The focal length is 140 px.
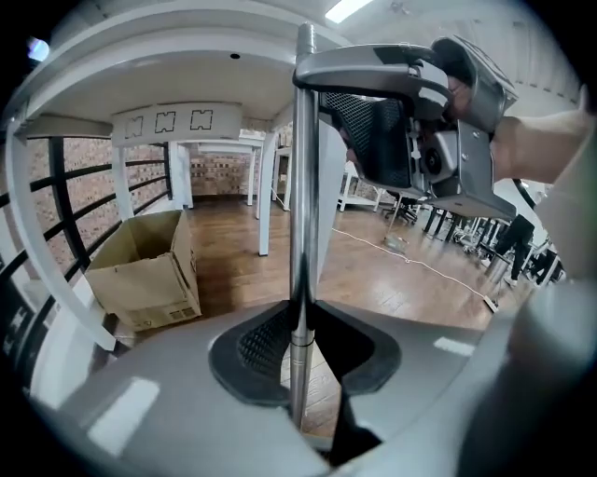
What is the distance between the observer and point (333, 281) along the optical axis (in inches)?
28.90

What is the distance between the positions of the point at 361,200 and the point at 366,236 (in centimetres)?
112.3

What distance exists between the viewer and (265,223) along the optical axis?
757 millimetres

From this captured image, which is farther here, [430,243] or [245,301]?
[430,243]

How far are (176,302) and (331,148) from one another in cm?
59.9

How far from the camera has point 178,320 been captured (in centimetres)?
38.0

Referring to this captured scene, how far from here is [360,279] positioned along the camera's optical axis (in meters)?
0.774

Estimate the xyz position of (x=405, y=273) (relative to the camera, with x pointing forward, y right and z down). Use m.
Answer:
(0.883, 0.784, 0.269)

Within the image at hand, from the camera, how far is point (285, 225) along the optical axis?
51.32 inches

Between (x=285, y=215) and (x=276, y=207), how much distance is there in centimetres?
31.0

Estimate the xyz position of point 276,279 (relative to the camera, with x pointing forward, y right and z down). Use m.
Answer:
(0.695, -0.115, 0.213)

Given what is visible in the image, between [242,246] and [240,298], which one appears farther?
[242,246]

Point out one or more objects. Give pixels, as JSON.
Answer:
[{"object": "ceiling strip", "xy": [347, 9]}]

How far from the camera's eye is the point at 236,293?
22.67 inches

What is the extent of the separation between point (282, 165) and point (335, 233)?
1.301 metres

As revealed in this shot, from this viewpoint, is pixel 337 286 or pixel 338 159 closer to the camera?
pixel 338 159

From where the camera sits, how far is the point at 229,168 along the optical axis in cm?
163.5

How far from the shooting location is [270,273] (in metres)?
0.725
